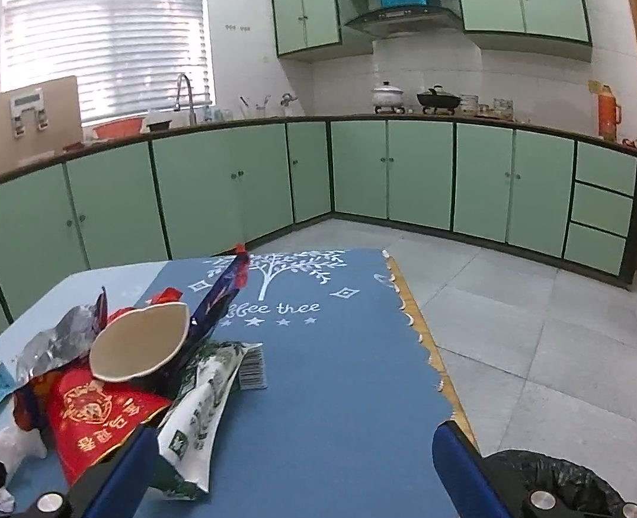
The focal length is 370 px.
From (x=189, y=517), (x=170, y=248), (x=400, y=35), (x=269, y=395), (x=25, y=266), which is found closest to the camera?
(x=189, y=517)

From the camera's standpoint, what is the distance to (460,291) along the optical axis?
1.568 meters

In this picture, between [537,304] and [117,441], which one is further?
[537,304]

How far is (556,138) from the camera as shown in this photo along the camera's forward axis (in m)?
1.617

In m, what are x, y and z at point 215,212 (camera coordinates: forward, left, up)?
(1.957, 0.560, 0.269)

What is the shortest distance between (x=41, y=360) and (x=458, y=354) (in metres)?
1.172

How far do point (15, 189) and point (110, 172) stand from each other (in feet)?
1.504

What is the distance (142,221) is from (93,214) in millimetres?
263

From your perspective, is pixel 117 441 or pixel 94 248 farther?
pixel 94 248

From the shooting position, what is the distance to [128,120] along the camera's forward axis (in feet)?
4.944

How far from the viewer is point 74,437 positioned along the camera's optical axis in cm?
16.9

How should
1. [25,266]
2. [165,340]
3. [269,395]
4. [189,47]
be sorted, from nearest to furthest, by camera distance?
[165,340]
[269,395]
[25,266]
[189,47]

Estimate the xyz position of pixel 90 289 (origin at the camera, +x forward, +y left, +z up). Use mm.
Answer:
(483, 350, -34)

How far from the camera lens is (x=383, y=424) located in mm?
228

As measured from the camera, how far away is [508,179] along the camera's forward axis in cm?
188.8

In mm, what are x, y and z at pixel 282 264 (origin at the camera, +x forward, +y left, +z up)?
(504, 50, -8)

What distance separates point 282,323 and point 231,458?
17.2 centimetres

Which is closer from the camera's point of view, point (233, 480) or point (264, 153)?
point (233, 480)

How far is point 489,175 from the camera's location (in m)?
1.956

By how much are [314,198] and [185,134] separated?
3.687ft

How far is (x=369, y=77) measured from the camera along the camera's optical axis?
278.8cm

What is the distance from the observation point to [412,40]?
8.012 ft

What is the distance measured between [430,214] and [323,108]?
1.546 metres
